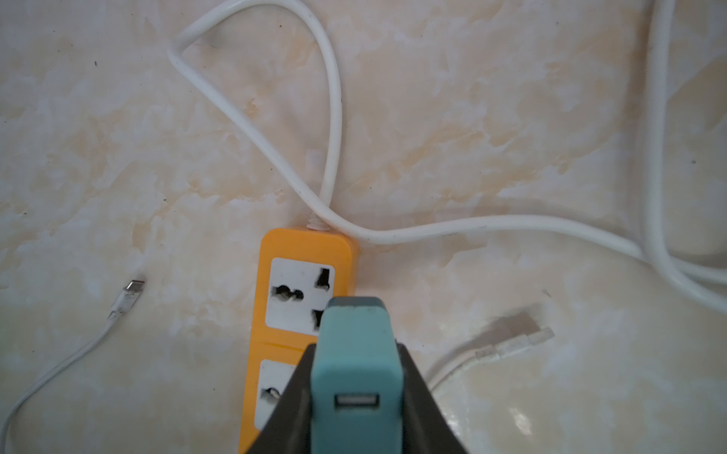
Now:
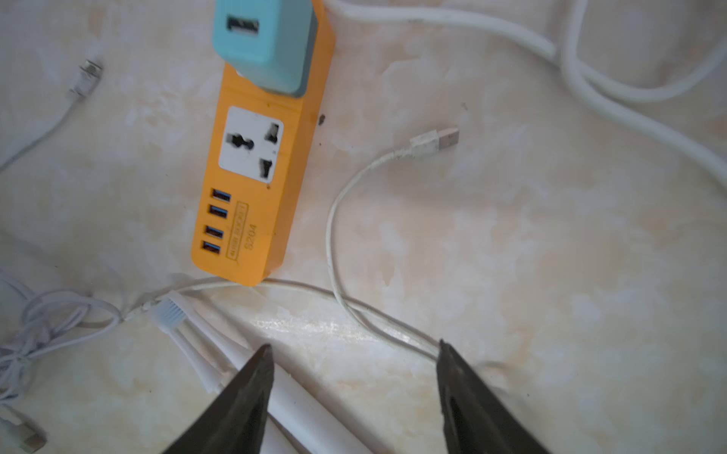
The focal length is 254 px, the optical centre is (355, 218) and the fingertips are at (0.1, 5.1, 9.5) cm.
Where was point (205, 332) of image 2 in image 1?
out of view
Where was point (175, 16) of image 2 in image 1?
[219, 225]
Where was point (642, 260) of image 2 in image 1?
out of view
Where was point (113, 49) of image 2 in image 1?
[157, 261]
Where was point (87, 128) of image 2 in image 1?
[127, 342]
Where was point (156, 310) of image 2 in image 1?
out of view
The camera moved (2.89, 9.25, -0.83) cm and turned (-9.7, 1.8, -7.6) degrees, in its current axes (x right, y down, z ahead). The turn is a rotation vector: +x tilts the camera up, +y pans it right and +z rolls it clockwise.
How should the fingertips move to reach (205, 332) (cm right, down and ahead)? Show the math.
In image 1: out of view, so can't triangulate
Estimated depth ≈ 18.6 cm
Right of the camera ≈ -11.0 cm
Down from the camera ≈ 7.8 cm
Offset = (right, down, depth) - fingertips = (-11.0, 7.8, 18.6) - (0.1, 5.1, 9.5) = (-11.1, 2.7, 9.1) cm
Would closing now pinch that exact spot? no
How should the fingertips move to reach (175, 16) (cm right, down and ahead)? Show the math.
In image 1: (219, 225)
Lens distortion: small, but non-square pixels can throw off triangulation
Estimated depth ≈ 17.4 cm
Right of the camera ≈ -12.3 cm
Down from the camera ≈ -12.9 cm
Offset = (right, down, depth) - fingertips = (-12.3, -12.9, 17.4) - (0.1, 5.1, 9.5) = (-12.4, -18.0, 7.9) cm
Would closing now pinch that exact spot? no
